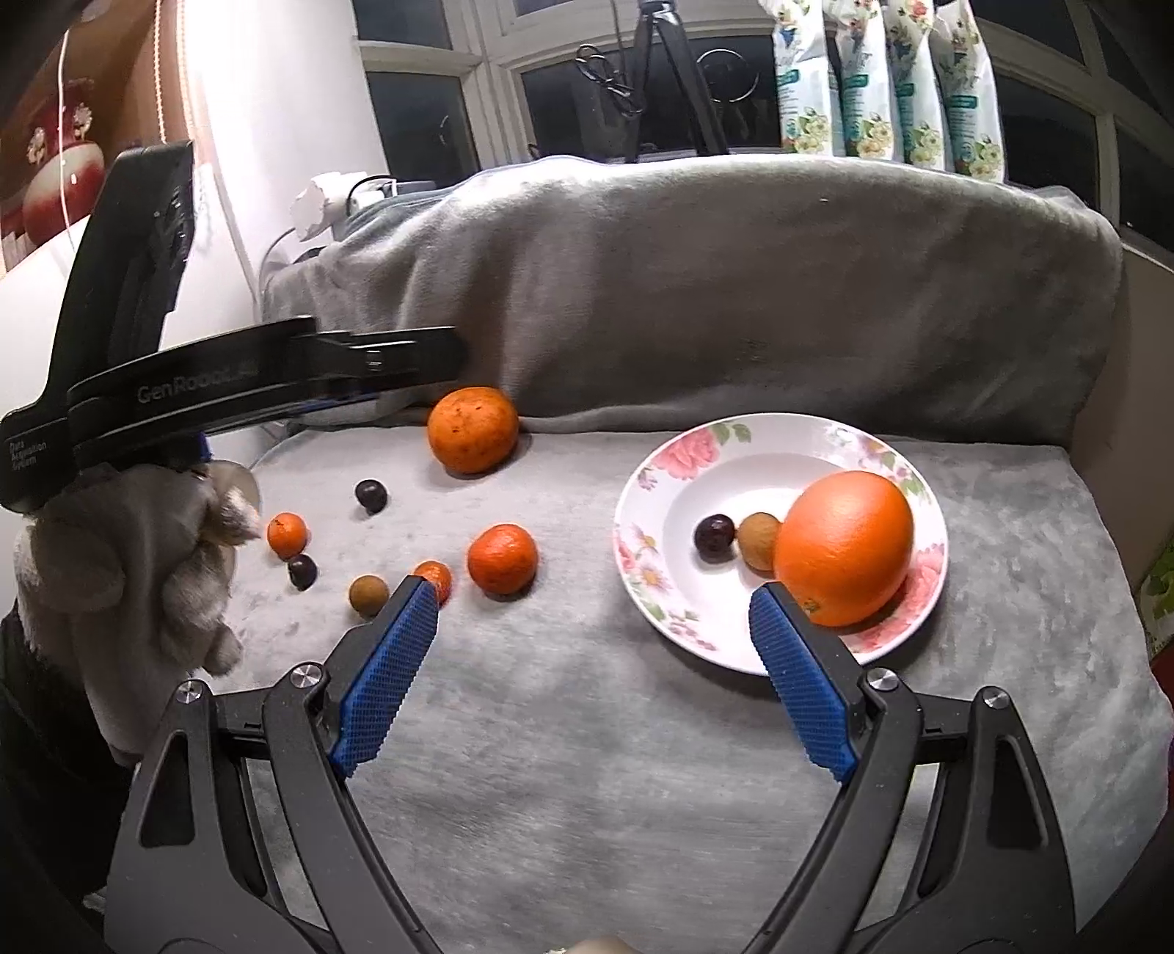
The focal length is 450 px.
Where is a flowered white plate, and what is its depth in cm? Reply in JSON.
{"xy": [742, 441], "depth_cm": 27.6}
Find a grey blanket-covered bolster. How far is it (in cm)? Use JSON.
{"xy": [734, 279], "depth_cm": 26.2}
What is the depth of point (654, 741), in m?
0.163
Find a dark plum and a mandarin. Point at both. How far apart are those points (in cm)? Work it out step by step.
Dark plum: at (714, 536), depth ≈ 22.5 cm
Mandarin: at (503, 558), depth ≈ 23.3 cm
Difference in the image plane ≈ 11.0 cm
Depth difference = 23.3 - 22.5 = 0.8 cm
Total distance = sqrt(difference in the image plane^2 + depth difference^2) = sqrt(11.0^2 + 0.8^2) = 11.0 cm
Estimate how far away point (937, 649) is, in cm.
15.5
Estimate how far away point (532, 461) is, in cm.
34.0
